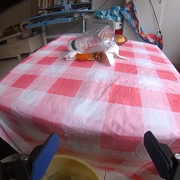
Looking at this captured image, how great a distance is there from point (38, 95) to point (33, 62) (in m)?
0.172

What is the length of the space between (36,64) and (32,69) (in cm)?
2.8

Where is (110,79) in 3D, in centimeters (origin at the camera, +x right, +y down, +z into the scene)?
(4.1, -2.2, 23.3)

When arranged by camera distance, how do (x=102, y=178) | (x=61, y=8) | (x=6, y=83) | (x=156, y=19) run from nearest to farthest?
(x=6, y=83), (x=102, y=178), (x=156, y=19), (x=61, y=8)

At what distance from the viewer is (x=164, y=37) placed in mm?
1000

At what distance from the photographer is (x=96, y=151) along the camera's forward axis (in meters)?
0.183

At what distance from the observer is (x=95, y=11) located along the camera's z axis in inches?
42.80

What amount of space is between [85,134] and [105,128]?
0.094 ft

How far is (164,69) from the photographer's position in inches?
10.81

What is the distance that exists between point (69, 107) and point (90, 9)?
1400 millimetres

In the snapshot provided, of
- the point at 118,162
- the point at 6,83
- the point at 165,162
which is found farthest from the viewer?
the point at 6,83

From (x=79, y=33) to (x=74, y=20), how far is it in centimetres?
28.6

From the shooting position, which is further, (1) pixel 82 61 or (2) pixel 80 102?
(1) pixel 82 61

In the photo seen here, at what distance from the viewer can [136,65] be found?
287 millimetres

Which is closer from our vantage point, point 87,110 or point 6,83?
point 87,110

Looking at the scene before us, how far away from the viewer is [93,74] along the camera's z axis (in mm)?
249

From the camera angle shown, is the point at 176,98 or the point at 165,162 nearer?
the point at 165,162

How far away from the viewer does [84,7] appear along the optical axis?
1143mm

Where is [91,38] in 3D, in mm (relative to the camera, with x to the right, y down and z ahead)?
(0, -122, 251)

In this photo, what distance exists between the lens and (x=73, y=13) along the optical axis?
93.2cm

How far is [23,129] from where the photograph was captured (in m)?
0.211

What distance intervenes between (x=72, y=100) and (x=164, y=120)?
0.492ft

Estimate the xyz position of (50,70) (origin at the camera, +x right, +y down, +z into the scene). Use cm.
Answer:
(-9.6, -4.8, 26.8)
